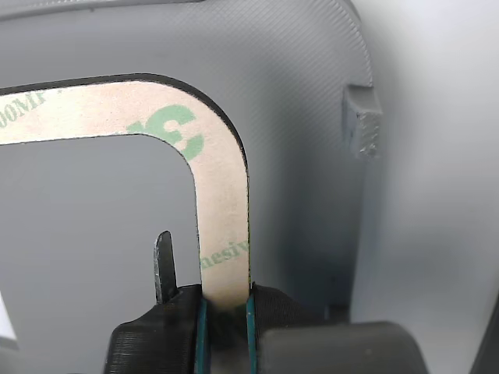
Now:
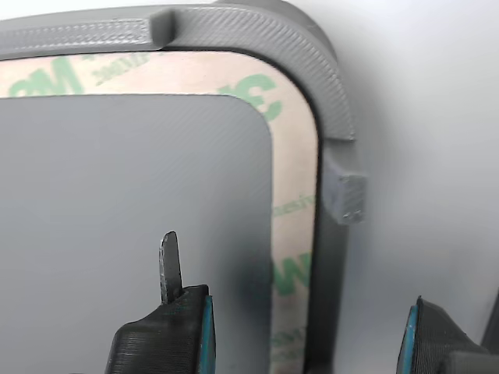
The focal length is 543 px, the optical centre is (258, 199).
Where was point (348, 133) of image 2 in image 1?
[367, 81]
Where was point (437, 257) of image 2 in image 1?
[454, 215]
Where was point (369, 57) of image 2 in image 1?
[391, 21]
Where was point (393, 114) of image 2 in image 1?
[413, 76]
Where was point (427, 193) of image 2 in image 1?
[446, 152]
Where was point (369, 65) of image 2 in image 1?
[391, 29]
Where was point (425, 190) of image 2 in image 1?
[443, 149]
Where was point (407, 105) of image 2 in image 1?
[426, 67]
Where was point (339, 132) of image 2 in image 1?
[359, 80]
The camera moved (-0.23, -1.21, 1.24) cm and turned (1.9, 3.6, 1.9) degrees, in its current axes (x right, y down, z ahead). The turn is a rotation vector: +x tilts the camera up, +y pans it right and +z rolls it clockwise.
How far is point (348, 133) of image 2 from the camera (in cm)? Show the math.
In image 1: (367, 81)
Lens distortion: too large to triangulate
Estimated depth ≈ 12.9 cm
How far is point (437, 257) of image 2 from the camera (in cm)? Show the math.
In image 1: (454, 215)
Lens distortion: too large to triangulate
Estimated depth ≈ 20.7 cm
